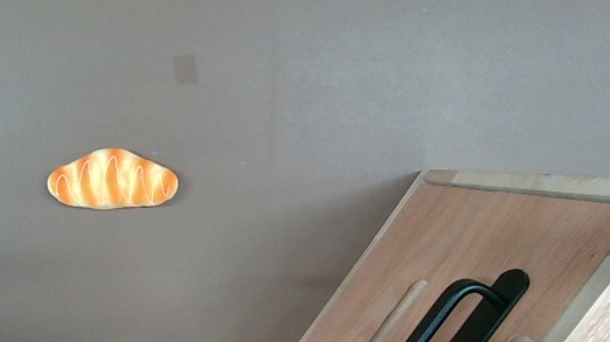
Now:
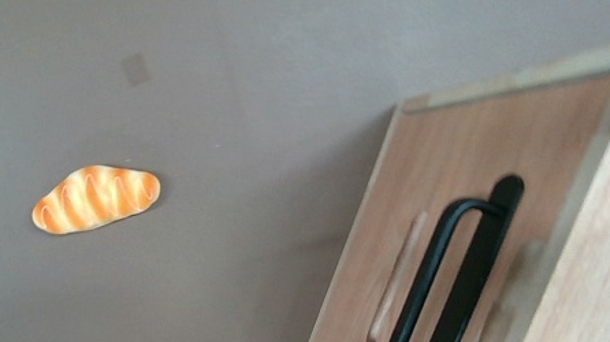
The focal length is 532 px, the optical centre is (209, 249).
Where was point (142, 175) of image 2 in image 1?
[164, 171]
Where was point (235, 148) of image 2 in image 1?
[259, 170]
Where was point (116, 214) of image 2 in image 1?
[129, 201]
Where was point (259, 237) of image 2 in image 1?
[258, 260]
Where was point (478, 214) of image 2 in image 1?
[478, 298]
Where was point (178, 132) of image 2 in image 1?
[209, 139]
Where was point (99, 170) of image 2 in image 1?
[124, 155]
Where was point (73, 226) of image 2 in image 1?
[84, 201]
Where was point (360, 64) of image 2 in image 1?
[397, 125]
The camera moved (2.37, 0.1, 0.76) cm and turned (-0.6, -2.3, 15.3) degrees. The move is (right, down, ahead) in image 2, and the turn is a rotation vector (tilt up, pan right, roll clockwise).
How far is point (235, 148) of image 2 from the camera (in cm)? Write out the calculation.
Match in image 1: (259, 170)
Lens distortion: small
Without the rotation = (259, 170) rotated by (0.6, 2.3, -15.3) degrees = (257, 151)
Disparity in x = 257 - 235 = 22 px
Pixels from centre = 257 - 209 = 48 px
Depth = (focal length * move right - pixels from centre * move ahead) / disparity = (532 * 2.37 - 48 * 0.76) / 22 = (1260.84 - 36.48) / 22 = 1224.36 / 22 = 55.7 cm
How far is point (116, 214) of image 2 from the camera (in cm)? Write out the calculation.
Match in image 1: (129, 201)
Lens distortion: small
Without the rotation = (129, 201) rotated by (0.6, 2.3, -15.3) degrees = (140, 216)
Disparity in x = 140 - 116 = 24 px
Pixels from centre = 140 - 209 = -69 px
Depth = (focal length * move right - pixels from centre * move ahead) / disparity = (532 * 2.37 - (-69) * 0.76) / 24 = (1260.84 - (-52.44)) / 24 = 1313.28 / 24 = 54.7 cm
